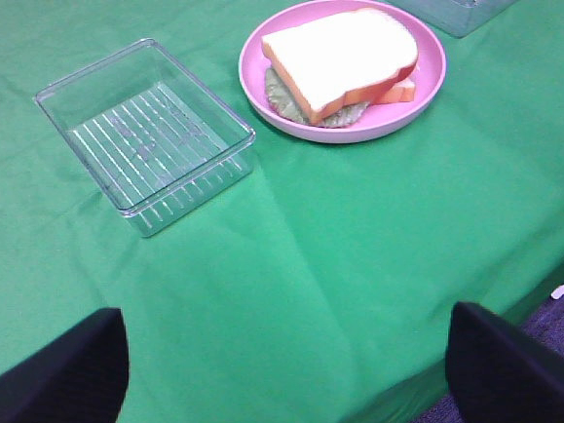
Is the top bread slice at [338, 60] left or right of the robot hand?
right

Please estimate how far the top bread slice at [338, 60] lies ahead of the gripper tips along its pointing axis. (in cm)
39.7 cm

